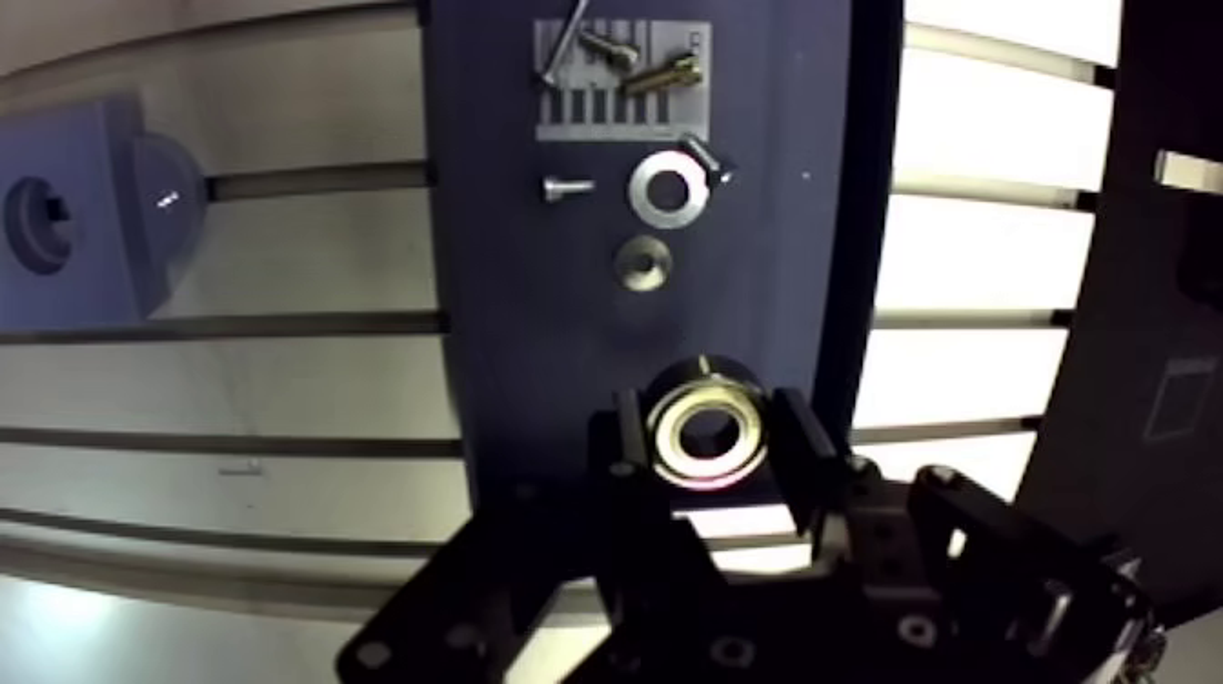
Query: The small disc at (x=639, y=264) to the washer at (x=639, y=188), how far, in millimetres? Just the number.
Result: 25
Query: The bearing at (x=668, y=437) to the dark tray at (x=494, y=273), how far, in millimetres? Just the number.
Result: 78
Query: Which of the dark tray and the bearing is the camera farther from?
Result: dark tray
